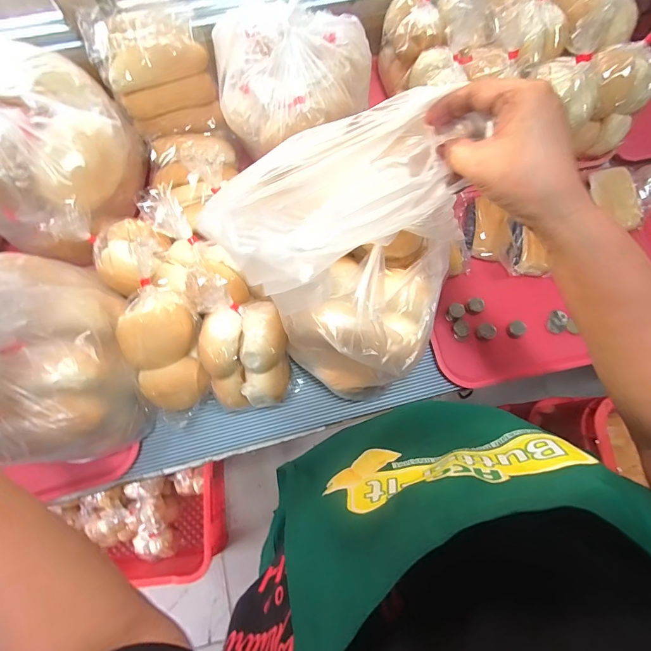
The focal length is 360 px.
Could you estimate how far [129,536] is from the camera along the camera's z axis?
1.073 metres

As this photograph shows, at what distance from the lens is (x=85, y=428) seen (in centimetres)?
38.6

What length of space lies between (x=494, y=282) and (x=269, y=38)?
46.5 cm

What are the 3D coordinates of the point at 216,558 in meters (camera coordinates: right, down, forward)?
(-0.332, 0.711, 1.102)

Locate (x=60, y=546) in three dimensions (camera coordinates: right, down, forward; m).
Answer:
(-0.190, 0.159, 0.259)

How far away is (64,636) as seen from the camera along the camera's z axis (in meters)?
0.242

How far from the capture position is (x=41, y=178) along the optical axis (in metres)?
0.448

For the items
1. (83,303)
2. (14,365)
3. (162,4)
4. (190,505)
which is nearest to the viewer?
(14,365)

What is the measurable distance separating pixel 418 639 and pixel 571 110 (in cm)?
62.9

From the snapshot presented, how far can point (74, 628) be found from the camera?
0.245 m

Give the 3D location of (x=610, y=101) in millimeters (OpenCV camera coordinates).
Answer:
(414, -326, 523)

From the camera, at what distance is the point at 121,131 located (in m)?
0.498

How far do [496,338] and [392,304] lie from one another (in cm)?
26.0

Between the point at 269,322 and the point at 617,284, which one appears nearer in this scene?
the point at 617,284

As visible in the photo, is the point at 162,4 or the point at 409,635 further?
the point at 162,4

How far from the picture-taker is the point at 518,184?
0.236m

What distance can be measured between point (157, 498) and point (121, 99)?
3.291 ft

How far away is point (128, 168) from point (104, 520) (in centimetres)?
98.7

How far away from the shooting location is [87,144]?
0.454 m

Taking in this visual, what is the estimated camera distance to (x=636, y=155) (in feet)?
2.726

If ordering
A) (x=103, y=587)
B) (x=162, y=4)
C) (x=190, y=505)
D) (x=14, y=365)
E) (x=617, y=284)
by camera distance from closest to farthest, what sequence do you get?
(x=617, y=284) < (x=103, y=587) < (x=14, y=365) < (x=162, y=4) < (x=190, y=505)

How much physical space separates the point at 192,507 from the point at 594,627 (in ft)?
4.064
